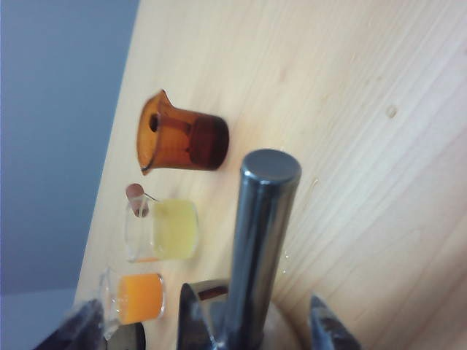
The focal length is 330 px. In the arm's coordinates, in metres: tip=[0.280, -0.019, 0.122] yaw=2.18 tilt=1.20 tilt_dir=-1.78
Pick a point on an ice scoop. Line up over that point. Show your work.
Ice scoop: at (252, 240)
Where the gripper would land: (406, 287)
Gap right in the picture: about -0.001 m
Gap up in the picture: about 0.018 m
Picture right, in the arm's axes = (cos(yaw), sin(yaw)) = (cos(2.18), sin(2.18)) = (-0.572, 0.820)
Picture up, in the arm's axes = (-sin(yaw), cos(yaw)) = (-0.820, -0.572)
Move = gap right * picture right + gap up * picture up = -0.001 * (-0.572, 0.820) + 0.018 * (-0.820, -0.572) = (-0.014, -0.011) m
Target = tip + move = (0.280, -0.019) + (-0.014, -0.011) = (0.266, -0.030) m
Length of the move = sqrt((-0.014)^2 + (-0.011)^2) = 0.018 m
Lined up before the move (within 0.02 m)? 0.018 < 0.02, so yes
